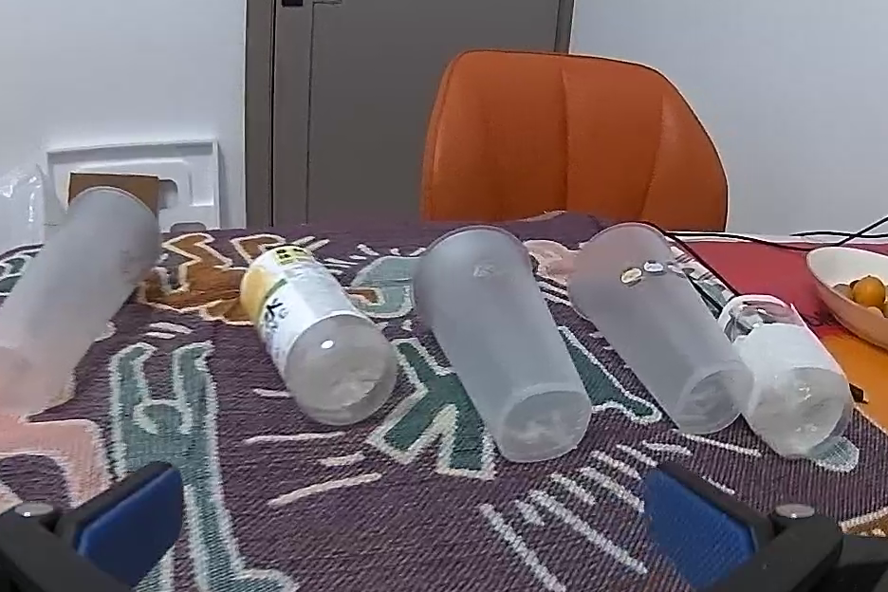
How far away from the viewer does the frosted cup at 500,352 sit in cm? Round it. Number only.
37
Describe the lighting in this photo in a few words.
Bright, even indoor lighting
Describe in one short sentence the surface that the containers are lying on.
They are lying on a purple woven cloth with a colourful pattern of outlined figures.
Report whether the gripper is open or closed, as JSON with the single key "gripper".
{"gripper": "open"}
How wide should I open the fingers to get around the frosted cup at 500,352 in cm? Round it. Number only.
6
